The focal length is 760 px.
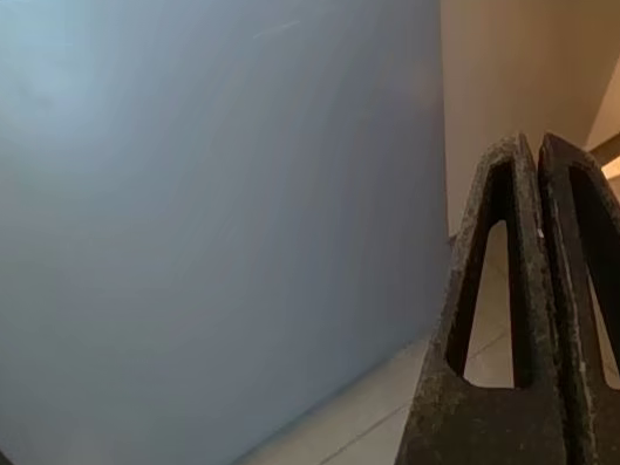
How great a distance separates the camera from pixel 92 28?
663mm

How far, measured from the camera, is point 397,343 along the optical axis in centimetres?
120.8

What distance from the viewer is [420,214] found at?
104.2 cm

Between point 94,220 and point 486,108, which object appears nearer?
point 94,220

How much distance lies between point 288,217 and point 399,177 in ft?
0.52

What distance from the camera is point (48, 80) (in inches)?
26.45

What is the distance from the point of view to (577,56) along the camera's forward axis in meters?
1.16

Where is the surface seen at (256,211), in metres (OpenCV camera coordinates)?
(-0.056, -0.026, 0.880)

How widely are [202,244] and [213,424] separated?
317 mm

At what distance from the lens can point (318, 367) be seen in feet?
3.70

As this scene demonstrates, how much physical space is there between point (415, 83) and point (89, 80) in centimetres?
36.8

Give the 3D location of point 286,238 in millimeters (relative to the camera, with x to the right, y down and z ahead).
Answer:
(-24, 5, 933)

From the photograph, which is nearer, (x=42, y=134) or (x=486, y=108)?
(x=42, y=134)

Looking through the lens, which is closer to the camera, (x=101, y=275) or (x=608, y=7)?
(x=101, y=275)

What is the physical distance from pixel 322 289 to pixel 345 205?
0.437ft

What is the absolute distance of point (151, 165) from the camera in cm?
77.3

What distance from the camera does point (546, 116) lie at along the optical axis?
3.979 feet

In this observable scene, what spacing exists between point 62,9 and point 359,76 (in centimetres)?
31.4

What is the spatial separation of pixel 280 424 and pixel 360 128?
491 millimetres

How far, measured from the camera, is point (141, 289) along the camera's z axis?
0.86 m

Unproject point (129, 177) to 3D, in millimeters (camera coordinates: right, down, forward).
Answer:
(-165, -54, 768)
